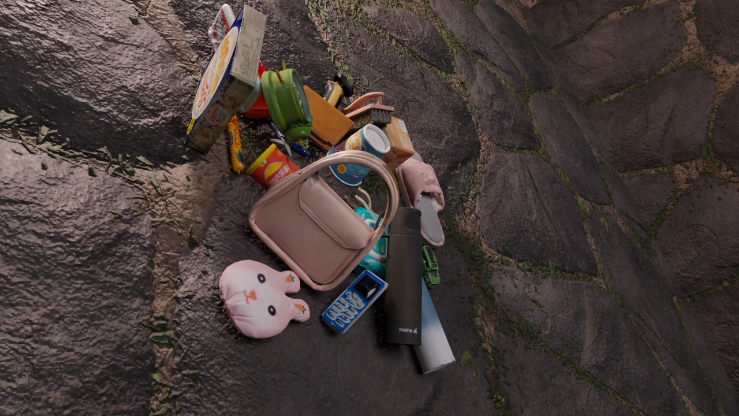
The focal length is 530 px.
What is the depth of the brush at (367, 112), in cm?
113.9
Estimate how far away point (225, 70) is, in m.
0.85
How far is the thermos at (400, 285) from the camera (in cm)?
95.5
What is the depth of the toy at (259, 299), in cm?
79.5
